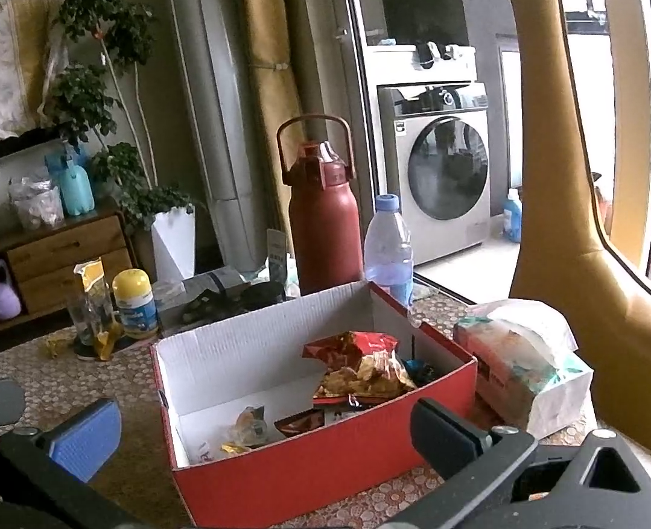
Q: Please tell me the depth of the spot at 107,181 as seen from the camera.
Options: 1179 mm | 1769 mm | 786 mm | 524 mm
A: 1769 mm
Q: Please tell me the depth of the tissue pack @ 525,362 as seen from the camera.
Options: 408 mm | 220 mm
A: 408 mm
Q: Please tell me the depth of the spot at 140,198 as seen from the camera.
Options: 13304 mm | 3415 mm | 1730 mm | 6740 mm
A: 1730 mm
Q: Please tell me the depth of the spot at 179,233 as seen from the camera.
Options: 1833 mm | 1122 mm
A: 1833 mm
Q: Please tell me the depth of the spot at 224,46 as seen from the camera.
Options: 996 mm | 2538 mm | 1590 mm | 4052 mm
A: 1590 mm
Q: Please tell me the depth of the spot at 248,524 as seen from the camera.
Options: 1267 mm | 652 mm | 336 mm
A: 336 mm
